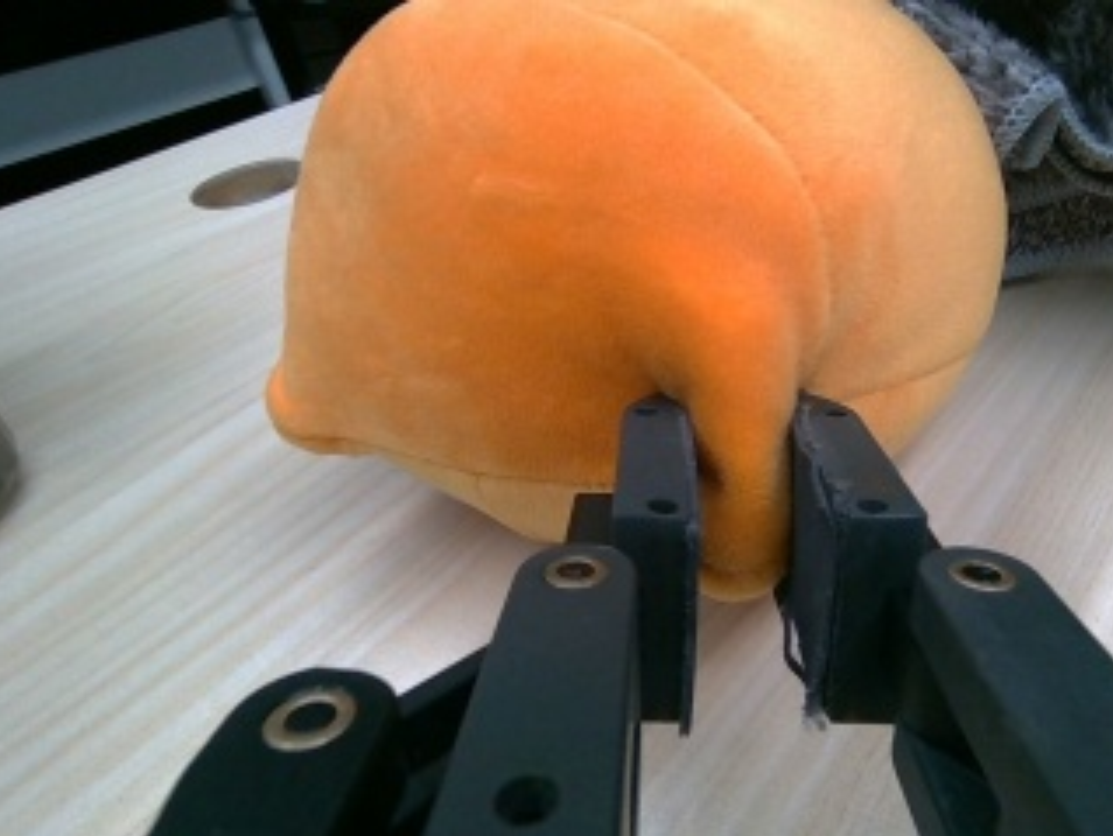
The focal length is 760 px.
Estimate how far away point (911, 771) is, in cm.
7.2
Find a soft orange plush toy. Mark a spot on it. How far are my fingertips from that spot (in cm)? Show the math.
Where the fingertips would meet: at (733, 470), depth ≈ 11.4 cm
Soft orange plush toy: at (645, 197), depth ≈ 8.7 cm
Ahead = object depth - fingertip depth = 8.7 - 11.4 = -2.7 cm
Right of the fingertips ≈ -1.2 cm
Down from the fingertips ≈ -3.3 cm
Distance = √(ahead² + right² + down²) = √((-2.7)² + (-1.2)² + (-3.3)²) = 4.4 cm
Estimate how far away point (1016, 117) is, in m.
0.161
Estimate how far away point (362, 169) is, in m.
0.094
